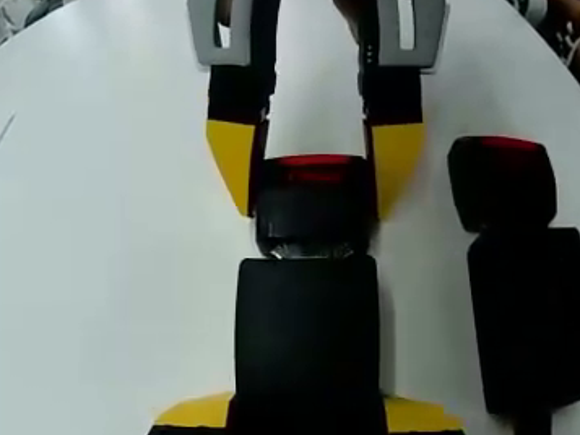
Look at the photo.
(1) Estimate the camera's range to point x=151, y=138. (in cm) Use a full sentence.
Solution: Along the camera's viewing axis, point x=151, y=138 is 22 cm out.
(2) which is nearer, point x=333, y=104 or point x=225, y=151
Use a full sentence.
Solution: Comparing point x=333, y=104 and point x=225, y=151, the smaller distance from the camera belongs to point x=225, y=151.
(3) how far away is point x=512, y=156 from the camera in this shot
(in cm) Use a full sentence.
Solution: The distance between the camera and point x=512, y=156 comes out to 14 cm.
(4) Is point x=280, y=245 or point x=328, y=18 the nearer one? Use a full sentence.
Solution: Checking point x=280, y=245 against point x=328, y=18, the one with less depth is point x=280, y=245.
